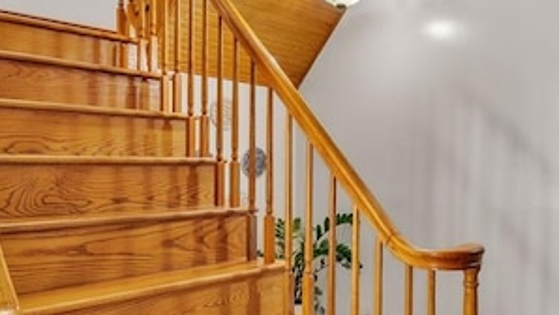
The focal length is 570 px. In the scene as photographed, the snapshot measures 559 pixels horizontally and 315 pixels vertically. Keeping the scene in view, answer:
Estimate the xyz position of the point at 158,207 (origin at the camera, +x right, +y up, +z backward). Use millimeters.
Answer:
(-470, -202, -2408)

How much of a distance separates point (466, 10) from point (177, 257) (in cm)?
198

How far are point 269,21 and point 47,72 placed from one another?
1416 millimetres

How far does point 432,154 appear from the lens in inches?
127

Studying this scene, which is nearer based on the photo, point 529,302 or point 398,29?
point 529,302

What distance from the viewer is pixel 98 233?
2.05 m

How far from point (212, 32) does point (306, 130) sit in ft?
5.93

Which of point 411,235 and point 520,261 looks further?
point 411,235

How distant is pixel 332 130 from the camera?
12.6 feet

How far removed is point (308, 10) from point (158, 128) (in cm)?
145

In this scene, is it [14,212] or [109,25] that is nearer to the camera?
[14,212]

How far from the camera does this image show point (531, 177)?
2.76m

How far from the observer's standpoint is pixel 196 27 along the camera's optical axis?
361 cm

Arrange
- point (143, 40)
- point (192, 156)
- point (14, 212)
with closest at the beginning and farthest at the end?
1. point (14, 212)
2. point (192, 156)
3. point (143, 40)

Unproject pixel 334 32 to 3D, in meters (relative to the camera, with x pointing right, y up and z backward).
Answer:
(0.38, 0.82, -3.80)

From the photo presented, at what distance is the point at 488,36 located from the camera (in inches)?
115

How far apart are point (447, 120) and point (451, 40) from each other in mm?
449

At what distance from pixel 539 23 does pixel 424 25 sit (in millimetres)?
703

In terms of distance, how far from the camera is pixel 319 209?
402 centimetres

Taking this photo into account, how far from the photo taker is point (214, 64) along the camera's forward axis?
391 cm

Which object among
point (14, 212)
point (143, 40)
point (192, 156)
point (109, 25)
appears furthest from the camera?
point (109, 25)

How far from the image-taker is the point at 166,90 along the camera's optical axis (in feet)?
9.44

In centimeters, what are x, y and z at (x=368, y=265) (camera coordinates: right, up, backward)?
(58, -69, -360)
